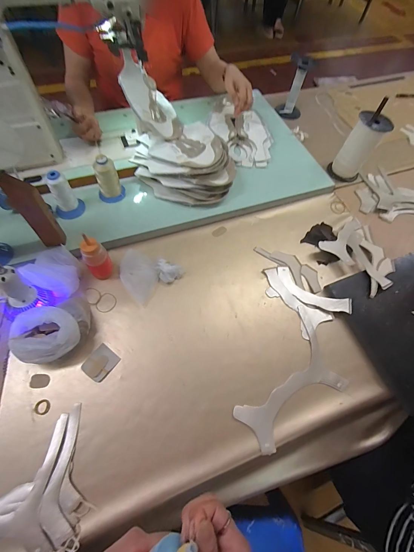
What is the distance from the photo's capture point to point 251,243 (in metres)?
0.71

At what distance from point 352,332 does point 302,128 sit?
726 mm

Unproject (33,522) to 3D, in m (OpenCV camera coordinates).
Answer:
(-0.271, 0.385, 0.421)

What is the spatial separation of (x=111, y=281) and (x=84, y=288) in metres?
0.06

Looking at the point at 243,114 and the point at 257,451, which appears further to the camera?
the point at 243,114

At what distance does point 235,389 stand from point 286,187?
0.60 meters

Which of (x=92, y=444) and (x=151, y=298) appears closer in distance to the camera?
(x=92, y=444)

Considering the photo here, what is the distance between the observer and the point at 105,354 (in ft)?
1.79

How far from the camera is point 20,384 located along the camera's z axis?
0.51 meters

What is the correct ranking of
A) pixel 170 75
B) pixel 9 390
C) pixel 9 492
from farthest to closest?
pixel 170 75 > pixel 9 390 > pixel 9 492

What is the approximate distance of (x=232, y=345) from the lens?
1.892 ft

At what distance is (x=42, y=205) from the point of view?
0.54 meters

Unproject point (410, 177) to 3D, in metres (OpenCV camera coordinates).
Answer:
(0.660, -0.319, 0.872)

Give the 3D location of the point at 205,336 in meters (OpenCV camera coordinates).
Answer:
(-0.004, 0.131, 0.585)

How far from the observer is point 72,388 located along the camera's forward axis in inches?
20.61

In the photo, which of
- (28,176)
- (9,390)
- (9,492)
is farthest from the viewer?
(28,176)

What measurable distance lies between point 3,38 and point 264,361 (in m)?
0.82

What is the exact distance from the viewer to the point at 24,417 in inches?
19.28

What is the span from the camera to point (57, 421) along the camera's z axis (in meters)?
0.50

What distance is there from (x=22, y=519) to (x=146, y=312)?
38.2cm

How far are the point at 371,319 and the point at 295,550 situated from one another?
57.3 centimetres

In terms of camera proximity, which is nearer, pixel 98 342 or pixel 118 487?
pixel 118 487

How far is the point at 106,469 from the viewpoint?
1.549ft
